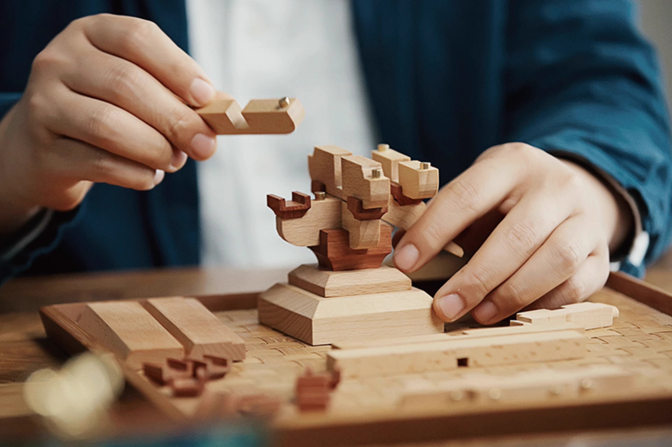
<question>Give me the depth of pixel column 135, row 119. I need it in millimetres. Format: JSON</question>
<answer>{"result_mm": 598}</answer>
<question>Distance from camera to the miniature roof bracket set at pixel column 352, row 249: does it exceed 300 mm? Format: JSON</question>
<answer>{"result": true}</answer>
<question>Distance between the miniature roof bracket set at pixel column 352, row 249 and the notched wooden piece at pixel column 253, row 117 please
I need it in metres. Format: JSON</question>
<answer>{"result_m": 0.091}</answer>
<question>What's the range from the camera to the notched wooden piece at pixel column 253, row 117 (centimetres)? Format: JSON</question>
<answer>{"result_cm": 58.0}</answer>
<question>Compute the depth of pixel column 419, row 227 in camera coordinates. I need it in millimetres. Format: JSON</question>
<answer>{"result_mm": 607}</answer>
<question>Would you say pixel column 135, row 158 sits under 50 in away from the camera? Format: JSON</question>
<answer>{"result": true}</answer>
